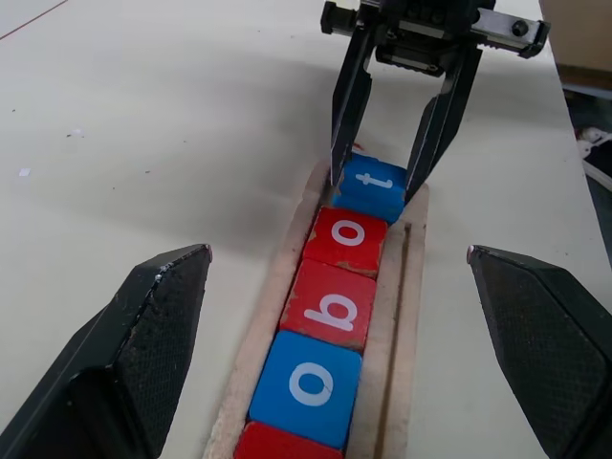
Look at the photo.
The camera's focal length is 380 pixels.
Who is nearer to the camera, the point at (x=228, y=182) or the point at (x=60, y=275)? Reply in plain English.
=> The point at (x=60, y=275), I think.
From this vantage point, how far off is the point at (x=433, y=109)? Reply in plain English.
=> Maybe 0.160 metres.
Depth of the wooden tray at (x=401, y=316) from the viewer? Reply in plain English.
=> Its depth is about 0.148 metres.
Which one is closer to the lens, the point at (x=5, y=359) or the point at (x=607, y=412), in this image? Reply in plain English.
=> It looks like the point at (x=607, y=412) is nearer.
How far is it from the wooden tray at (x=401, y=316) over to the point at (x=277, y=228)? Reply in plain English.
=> My estimate is 0.068 metres.
